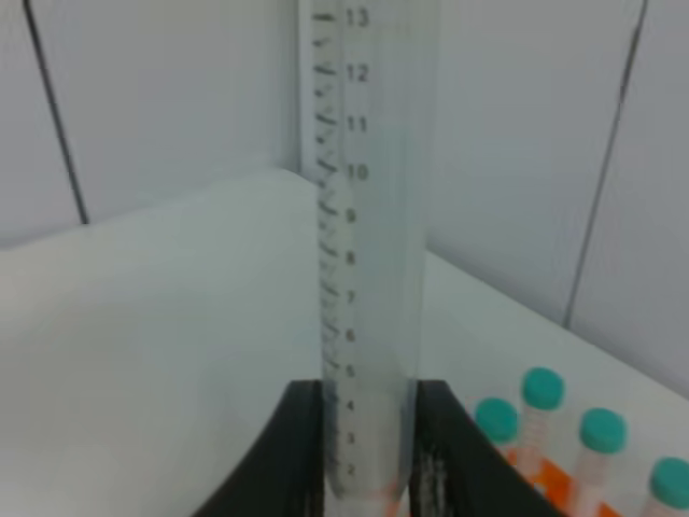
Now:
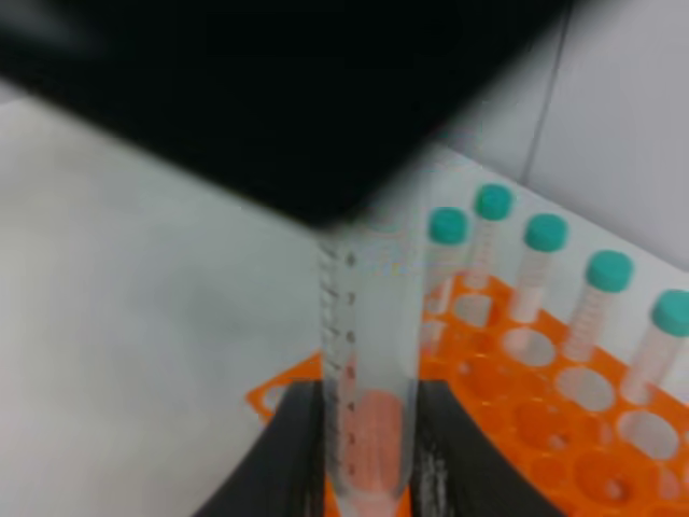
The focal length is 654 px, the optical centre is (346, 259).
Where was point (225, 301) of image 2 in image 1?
hidden
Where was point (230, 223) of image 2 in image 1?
[264, 373]
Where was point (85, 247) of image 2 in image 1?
[117, 402]
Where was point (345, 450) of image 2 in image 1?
moved
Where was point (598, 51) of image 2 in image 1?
[642, 204]
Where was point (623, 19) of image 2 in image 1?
[668, 176]
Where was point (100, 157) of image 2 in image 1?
[138, 298]
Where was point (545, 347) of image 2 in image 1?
out of view
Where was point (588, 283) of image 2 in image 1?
[649, 492]
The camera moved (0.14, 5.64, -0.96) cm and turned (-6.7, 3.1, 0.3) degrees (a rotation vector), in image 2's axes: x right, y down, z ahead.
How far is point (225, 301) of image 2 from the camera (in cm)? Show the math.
Same point in image 1: hidden, so can't triangulate
Depth by eye: about 44.6 cm
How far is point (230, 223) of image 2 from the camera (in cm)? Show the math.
Same point in image 1: (264, 373)
Lens distortion: small
Without the rotation = (264, 373) rotated by (6.7, -3.1, -0.3) degrees = (229, 297)
Disparity in y = 297 - 223 = 74 px
Pixels from centre = 297 - 259 = 38 px
Depth = (focal length * move down - pixels from centre * move ahead) / disparity = (654 * 5.64 - 38 * (-0.96)) / 74 = (3688.56 - (-36.48)) / 74 = 3725.04 / 74 = 50.3 cm
